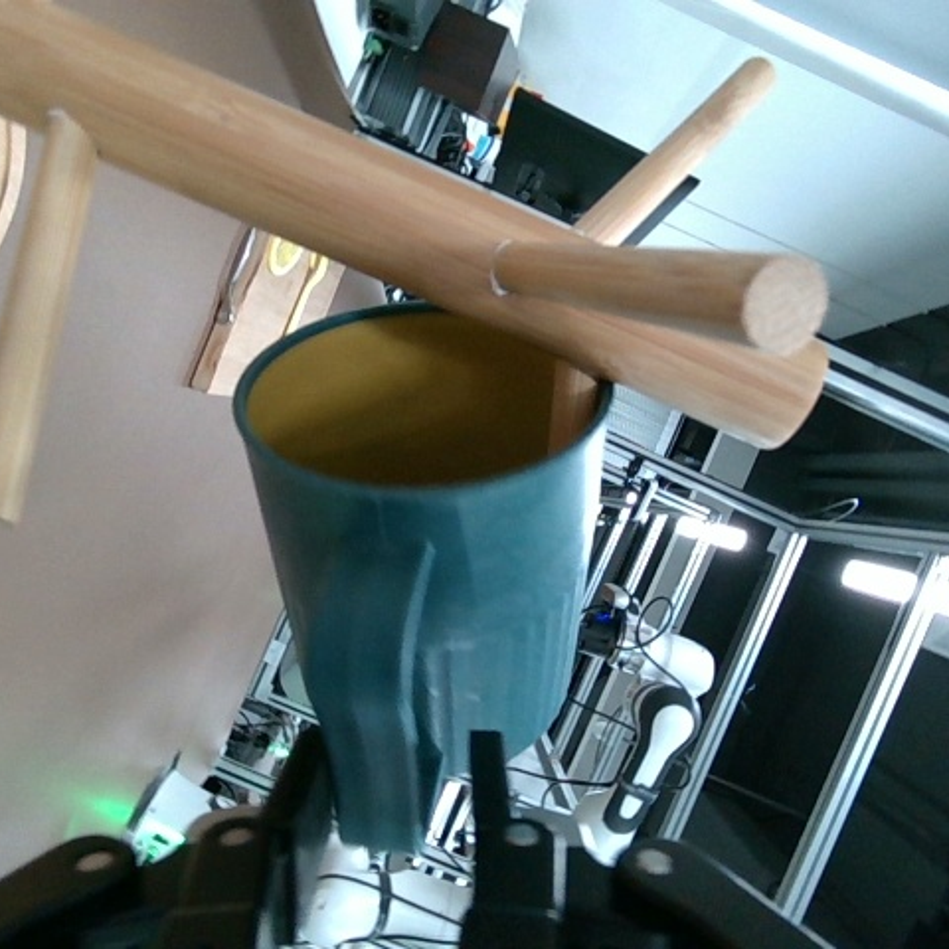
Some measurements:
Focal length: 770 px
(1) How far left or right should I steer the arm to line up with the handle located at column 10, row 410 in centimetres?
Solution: left: 6.3 cm
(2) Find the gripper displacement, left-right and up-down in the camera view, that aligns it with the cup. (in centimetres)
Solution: right: 0.7 cm, up: 6.0 cm
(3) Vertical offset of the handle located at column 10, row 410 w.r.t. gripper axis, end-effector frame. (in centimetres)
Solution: up: 7.7 cm
